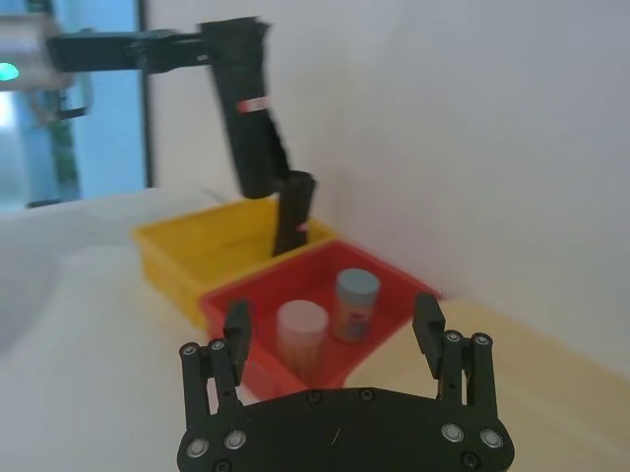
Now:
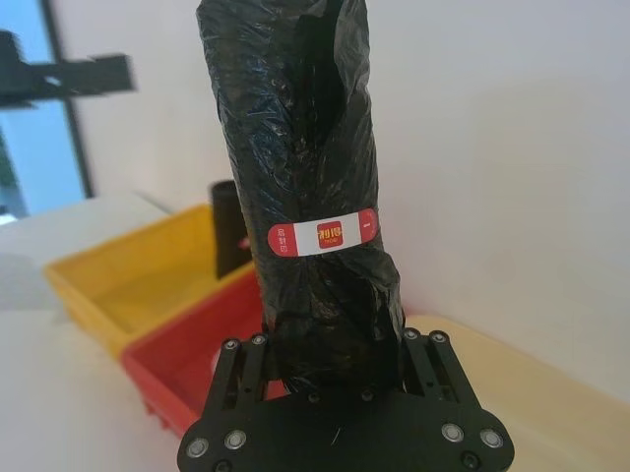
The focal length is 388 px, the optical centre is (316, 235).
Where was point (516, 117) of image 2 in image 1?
[557, 126]
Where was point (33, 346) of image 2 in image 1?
[116, 295]
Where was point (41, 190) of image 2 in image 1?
[101, 184]
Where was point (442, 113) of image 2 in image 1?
[491, 121]
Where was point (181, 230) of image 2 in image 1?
[242, 216]
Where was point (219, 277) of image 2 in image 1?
[274, 255]
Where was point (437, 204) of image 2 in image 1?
[480, 201]
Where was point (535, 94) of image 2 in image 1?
[575, 107]
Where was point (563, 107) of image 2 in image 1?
[599, 118]
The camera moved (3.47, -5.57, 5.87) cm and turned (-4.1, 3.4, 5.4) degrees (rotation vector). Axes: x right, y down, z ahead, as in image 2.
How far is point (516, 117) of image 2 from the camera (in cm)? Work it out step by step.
In image 1: (557, 126)
Lens distortion: small
Corrected for the turn = (557, 126) rotated by (4.1, -3.4, -5.4) degrees = (519, 78)
Disparity in y = 78 - 117 = -39 px
Pixels from centre = 78 - 235 = -157 px
Depth = (focal length * move down - pixels from centre * move ahead) / disparity = (388 * (-5.57) - (-157) * 5.87) / (-39) = (-2161.16 - (-921.59)) / (-39) = -1239.57 / (-39) = 31.8 cm
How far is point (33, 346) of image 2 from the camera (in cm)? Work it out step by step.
In image 1: (116, 295)
Lens distortion: small
Corrected for the turn = (116, 295) rotated by (4.1, -3.4, -5.4) degrees = (94, 288)
Disparity in x = 94 - 33 = 61 px
Pixels from centre = 94 - 316 = -222 px
Depth = (focal length * move right - pixels from centre * move ahead) / disparity = (388 * 3.47 - (-222) * 5.87) / 61 = (1346.36 - (-1303.14)) / 61 = 2649.5 / 61 = 43.4 cm
